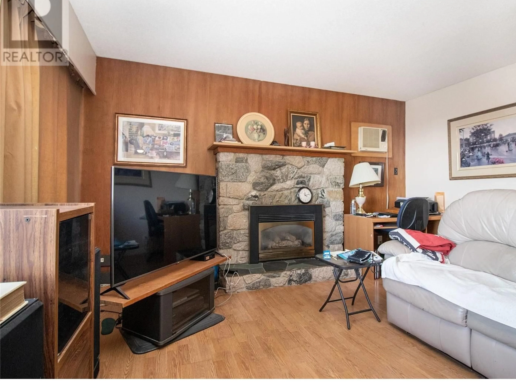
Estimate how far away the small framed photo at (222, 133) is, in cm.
362.1
